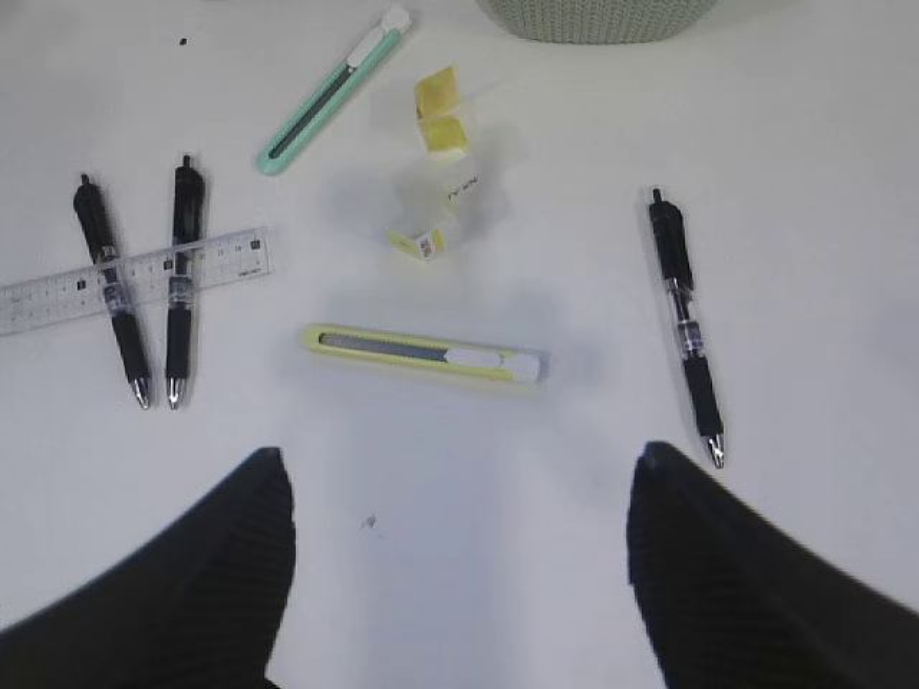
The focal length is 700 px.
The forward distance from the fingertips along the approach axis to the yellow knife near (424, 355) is 22.8 centimetres.
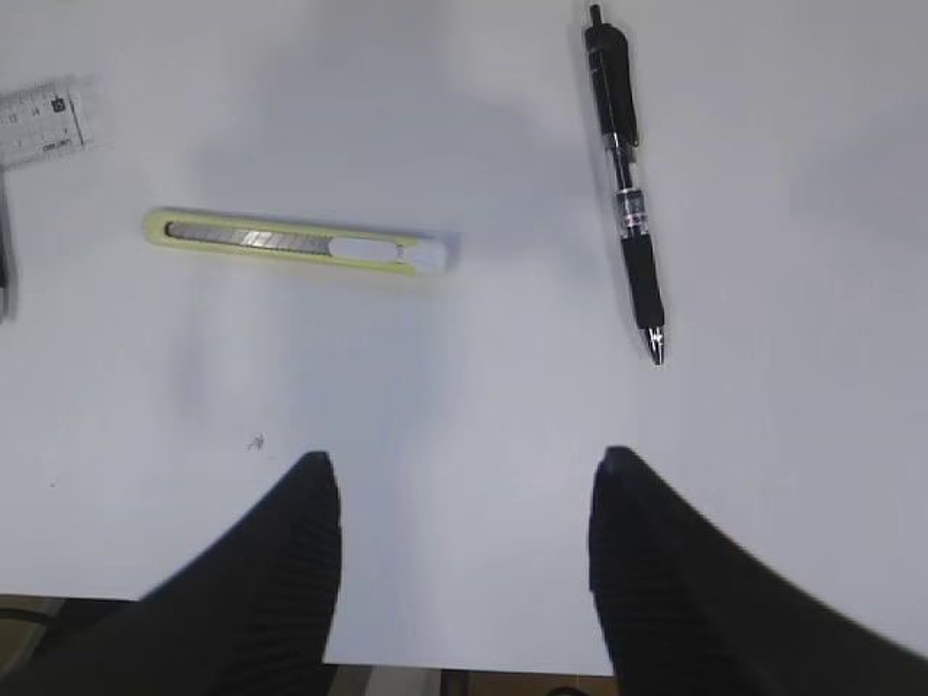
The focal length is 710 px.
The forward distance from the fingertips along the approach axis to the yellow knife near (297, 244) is 18.5 centimetres.
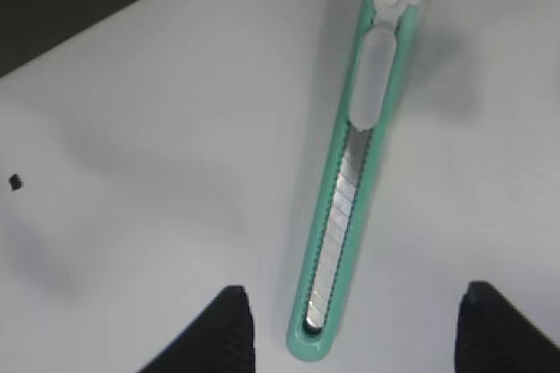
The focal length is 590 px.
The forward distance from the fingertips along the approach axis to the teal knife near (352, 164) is 6.3 centimetres.
